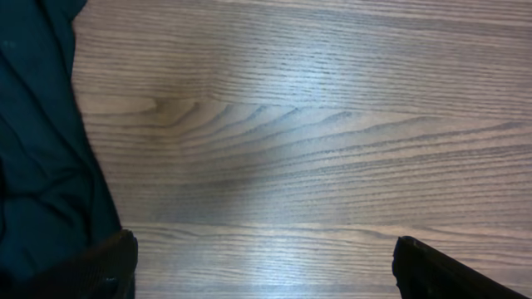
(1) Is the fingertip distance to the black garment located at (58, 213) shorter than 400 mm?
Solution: yes
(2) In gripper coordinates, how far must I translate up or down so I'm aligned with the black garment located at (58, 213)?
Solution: down: 90 mm
